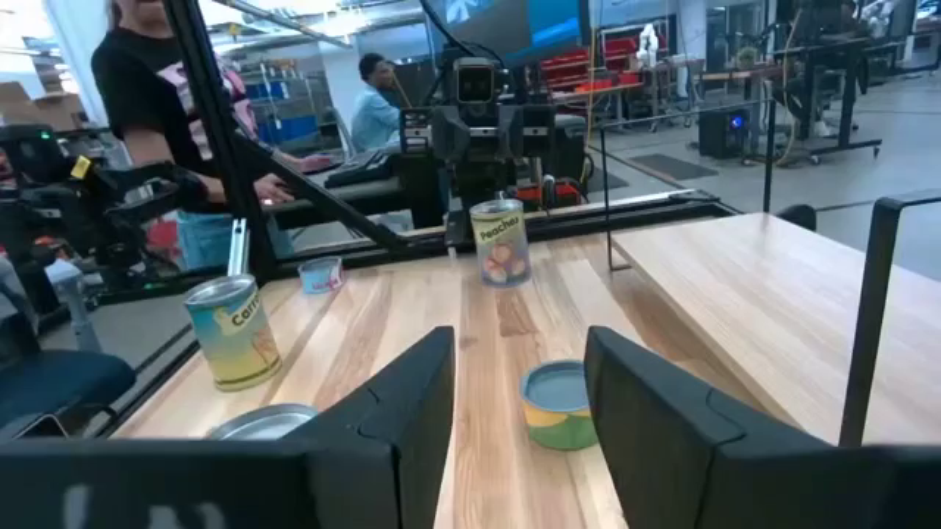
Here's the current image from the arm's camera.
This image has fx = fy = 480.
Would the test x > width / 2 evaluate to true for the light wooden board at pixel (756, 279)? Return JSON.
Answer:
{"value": "yes"}
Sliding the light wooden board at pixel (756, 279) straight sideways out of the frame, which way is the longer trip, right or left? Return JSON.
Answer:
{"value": "left"}
